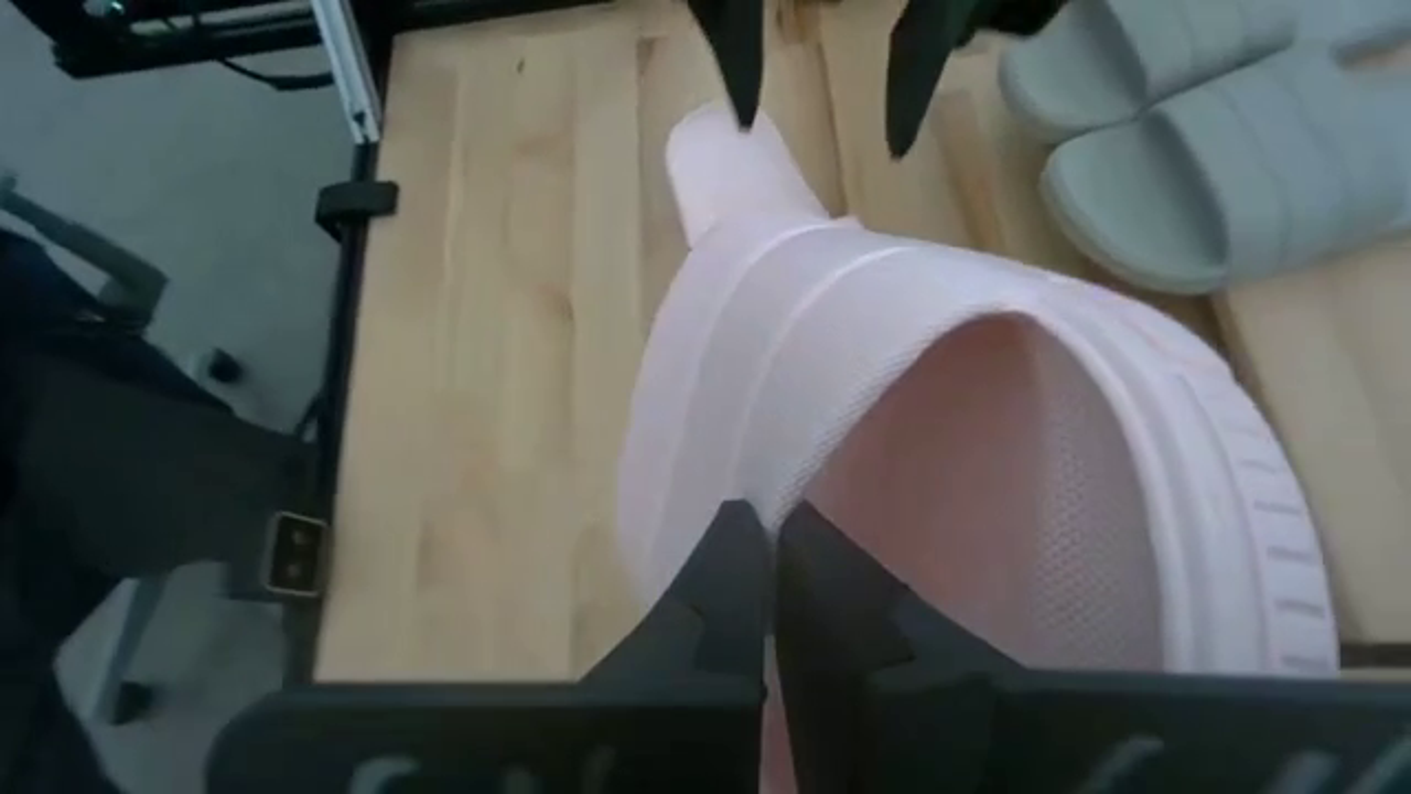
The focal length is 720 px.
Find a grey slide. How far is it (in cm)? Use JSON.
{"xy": [1251, 177], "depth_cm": 34.0}
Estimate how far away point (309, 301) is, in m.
0.512
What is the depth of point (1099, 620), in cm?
11.1
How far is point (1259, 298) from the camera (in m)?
0.380
